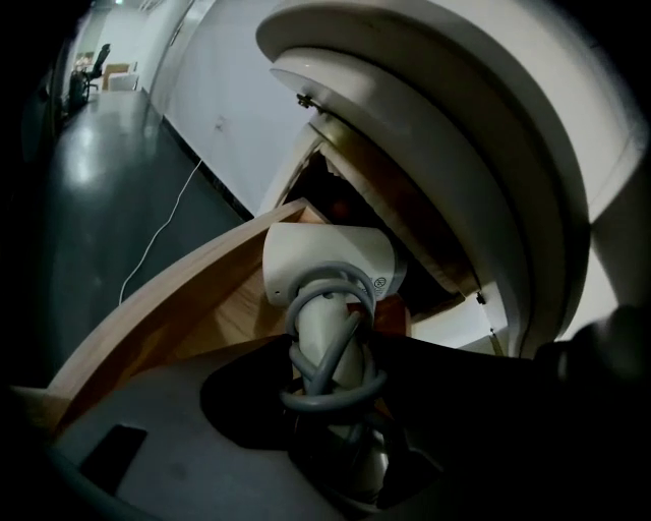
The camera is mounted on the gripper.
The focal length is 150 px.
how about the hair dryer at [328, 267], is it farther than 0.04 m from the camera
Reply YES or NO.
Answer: YES.
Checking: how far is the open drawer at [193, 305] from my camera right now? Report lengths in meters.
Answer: 0.093 m.
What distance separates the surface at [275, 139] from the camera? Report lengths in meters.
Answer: 0.585 m.
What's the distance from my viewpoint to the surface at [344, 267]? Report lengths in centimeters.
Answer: 9.5 cm.
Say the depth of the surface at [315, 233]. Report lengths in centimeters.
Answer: 10.4 cm.
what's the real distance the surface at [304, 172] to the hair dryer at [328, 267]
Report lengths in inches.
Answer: 4.9 in.
